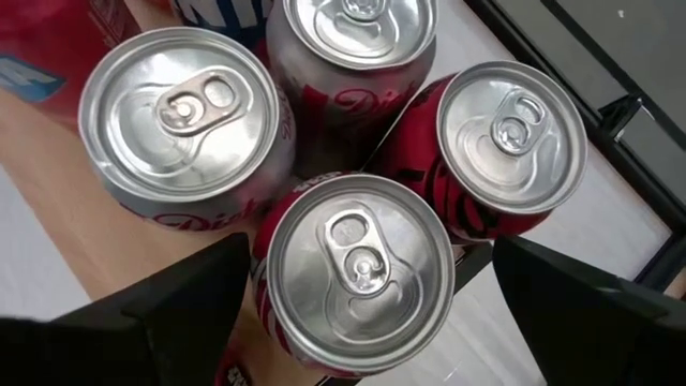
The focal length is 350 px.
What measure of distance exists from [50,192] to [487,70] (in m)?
0.23

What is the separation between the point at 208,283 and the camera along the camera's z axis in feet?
0.26

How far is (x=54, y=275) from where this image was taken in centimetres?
32.0

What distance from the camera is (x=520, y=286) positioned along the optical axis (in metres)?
0.09

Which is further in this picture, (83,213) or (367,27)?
(83,213)

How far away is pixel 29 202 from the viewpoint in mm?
194

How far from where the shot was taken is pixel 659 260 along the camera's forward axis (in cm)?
39.4

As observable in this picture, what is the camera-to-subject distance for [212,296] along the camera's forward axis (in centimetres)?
8.2

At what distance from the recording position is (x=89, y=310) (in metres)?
0.06

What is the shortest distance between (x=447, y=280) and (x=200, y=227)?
0.241ft

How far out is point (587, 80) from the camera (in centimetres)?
45.5

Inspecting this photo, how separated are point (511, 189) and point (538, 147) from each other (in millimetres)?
15

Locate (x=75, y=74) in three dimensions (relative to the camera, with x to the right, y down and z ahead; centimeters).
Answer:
(-11.2, -5.0, 14.4)

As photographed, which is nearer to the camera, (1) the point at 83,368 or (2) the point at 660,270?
(1) the point at 83,368

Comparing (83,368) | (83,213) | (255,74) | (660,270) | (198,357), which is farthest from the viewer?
(660,270)

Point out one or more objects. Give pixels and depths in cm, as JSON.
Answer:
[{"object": "red can", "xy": [359, 272], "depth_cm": 9.3}]

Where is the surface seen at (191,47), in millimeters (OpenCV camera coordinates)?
(-44, -43, 101)

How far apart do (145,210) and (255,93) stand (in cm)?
4.4
